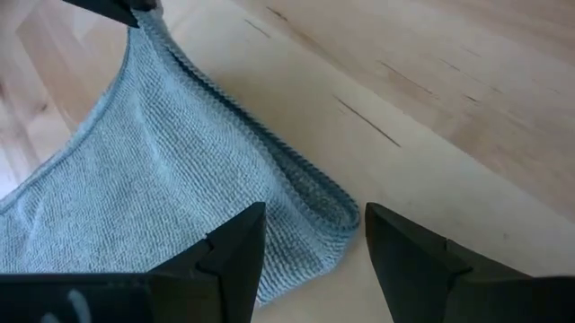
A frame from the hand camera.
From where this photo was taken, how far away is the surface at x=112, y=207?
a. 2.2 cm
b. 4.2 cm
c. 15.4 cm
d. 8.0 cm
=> c. 15.4 cm
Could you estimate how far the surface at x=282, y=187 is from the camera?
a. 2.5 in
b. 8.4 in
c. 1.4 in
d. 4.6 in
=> d. 4.6 in
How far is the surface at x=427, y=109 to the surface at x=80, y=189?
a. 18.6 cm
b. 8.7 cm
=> a. 18.6 cm
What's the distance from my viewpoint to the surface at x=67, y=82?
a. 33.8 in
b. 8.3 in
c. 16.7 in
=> b. 8.3 in
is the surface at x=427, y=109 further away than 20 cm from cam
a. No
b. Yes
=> a. No
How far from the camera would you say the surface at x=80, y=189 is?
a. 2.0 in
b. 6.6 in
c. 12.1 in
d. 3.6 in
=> b. 6.6 in
